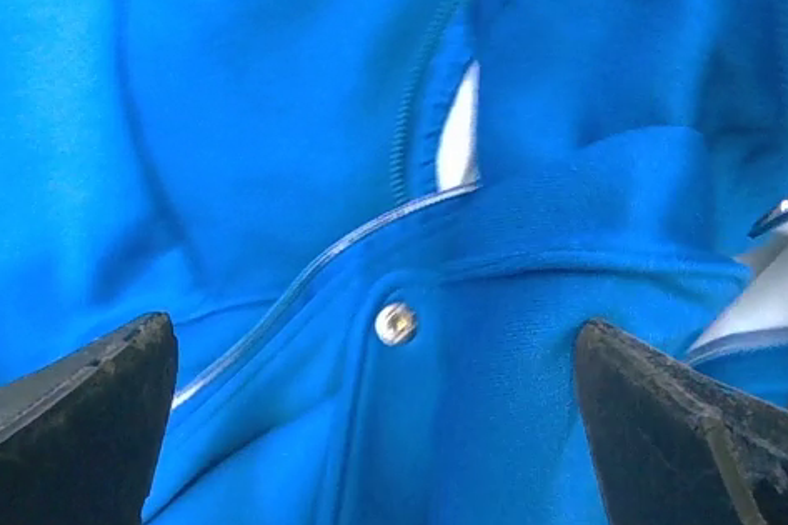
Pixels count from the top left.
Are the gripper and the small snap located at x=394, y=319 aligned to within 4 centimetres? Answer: No.
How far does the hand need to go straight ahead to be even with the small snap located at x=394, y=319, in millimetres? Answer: That'd be 51 millimetres.
